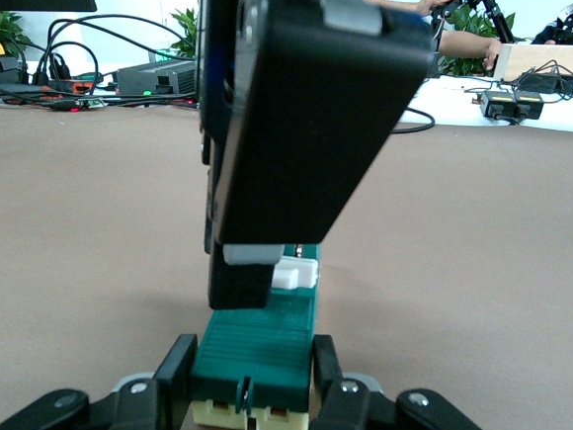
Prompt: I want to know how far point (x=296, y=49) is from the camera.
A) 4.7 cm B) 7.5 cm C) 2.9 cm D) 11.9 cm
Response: B

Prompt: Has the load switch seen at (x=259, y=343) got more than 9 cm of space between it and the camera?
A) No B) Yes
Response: B

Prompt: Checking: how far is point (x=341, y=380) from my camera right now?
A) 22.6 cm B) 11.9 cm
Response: B

